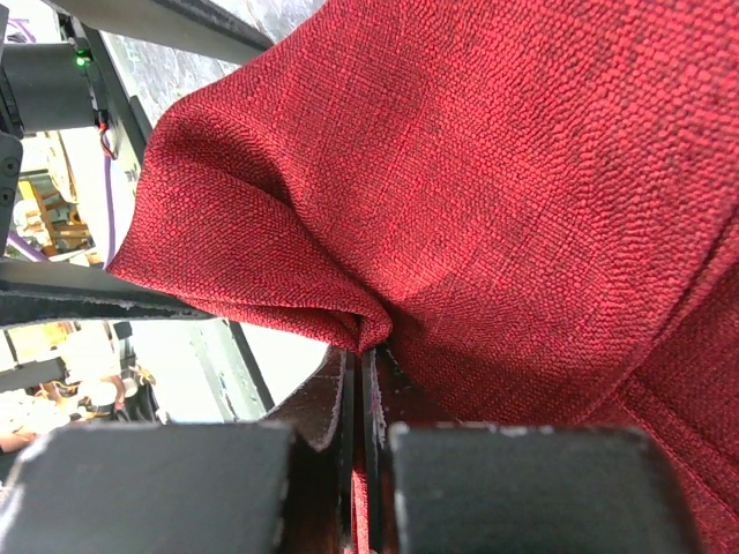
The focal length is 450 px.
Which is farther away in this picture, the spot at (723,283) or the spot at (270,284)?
spot at (270,284)
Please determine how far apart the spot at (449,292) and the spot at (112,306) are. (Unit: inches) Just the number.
3.7
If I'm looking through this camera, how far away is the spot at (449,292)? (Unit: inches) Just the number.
4.1
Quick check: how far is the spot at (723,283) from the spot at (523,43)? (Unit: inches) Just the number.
2.1
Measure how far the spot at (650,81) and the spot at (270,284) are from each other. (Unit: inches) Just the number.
3.4
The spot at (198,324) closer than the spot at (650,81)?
Nope
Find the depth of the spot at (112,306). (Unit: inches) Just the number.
5.0
